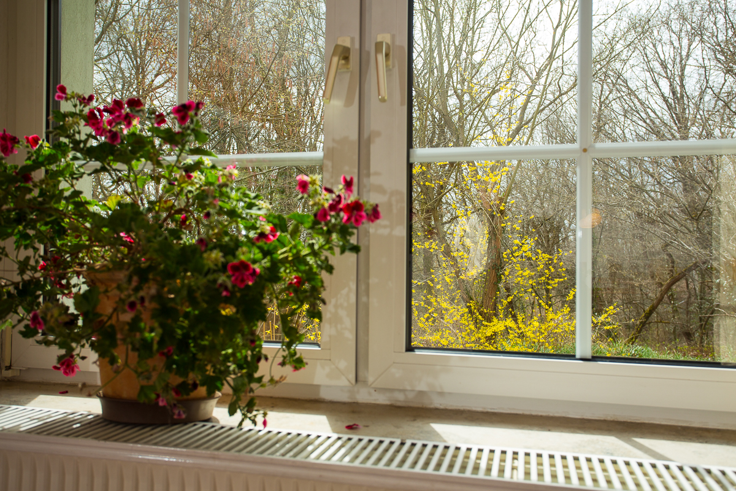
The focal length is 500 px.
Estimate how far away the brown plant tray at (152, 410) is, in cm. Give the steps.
Opposite edges: (101, 410), (214, 407)
True size ≈ 21.1 cm
Size in pixels = √((214 − 101)² + (410 − 407)²) = 113 px
Depth = focal length × true size ÷ size in pixels = 500 × 21.1 ÷ 113 = 93.4 cm
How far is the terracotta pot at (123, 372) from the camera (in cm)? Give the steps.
Opposite edges: (119, 271), (119, 422)
True size ≈ 27.1 cm
Size in pixels = 422 − 271 = 151 px
Depth = focal length × true size ÷ size in pixels = 500 × 27.1 ÷ 151 = 89.7 cm
